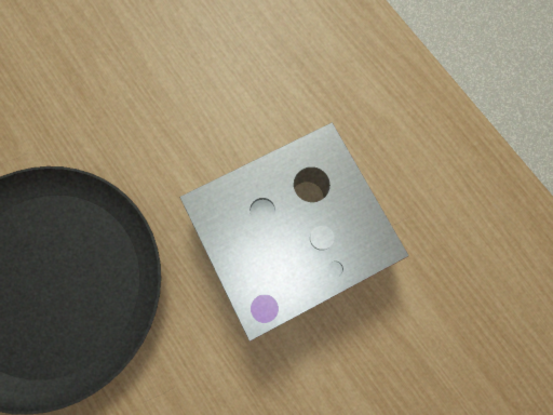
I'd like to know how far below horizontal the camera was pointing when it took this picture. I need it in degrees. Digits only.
78
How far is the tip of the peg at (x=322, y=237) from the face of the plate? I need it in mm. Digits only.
6
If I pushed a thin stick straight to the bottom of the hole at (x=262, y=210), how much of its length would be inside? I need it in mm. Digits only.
7
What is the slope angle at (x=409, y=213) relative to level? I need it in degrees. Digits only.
0
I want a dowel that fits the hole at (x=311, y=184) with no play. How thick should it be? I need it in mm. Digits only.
28
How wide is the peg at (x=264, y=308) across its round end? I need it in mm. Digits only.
19
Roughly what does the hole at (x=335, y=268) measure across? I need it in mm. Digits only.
11
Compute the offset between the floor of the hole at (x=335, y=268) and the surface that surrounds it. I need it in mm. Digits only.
5
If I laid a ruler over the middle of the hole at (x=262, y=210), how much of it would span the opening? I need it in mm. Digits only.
19
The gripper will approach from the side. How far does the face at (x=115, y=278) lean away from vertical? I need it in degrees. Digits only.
90
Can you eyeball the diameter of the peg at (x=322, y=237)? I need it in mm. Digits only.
17
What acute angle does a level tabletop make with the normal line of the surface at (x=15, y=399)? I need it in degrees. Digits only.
54
